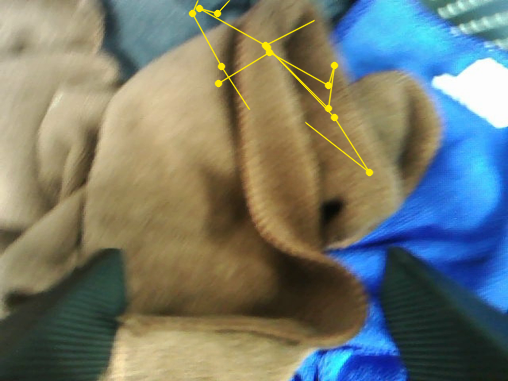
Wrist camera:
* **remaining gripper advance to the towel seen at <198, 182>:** 15 mm.
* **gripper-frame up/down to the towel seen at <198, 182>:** Up by 25 mm.
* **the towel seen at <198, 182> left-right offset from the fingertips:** Left by 17 mm.
